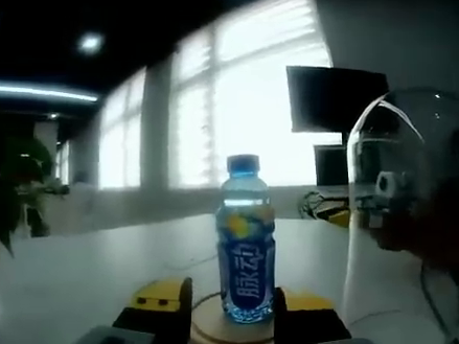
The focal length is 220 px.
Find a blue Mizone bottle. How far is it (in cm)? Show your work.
Position in the image: (246, 253)
Endpoints: (218, 240), (273, 238)
Size in the image = √((273 − 218)² + (240 − 238)²) = 55 px
Actual size ≈ 6.4 cm
Depth = focal length × actual size ÷ size in the image = 220 × 6.4 ÷ 55 = 25.6 cm
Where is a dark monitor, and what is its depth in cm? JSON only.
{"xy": [333, 99], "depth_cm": 104.3}
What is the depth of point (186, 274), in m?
0.443
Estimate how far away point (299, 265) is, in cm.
47.3
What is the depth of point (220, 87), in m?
1.958
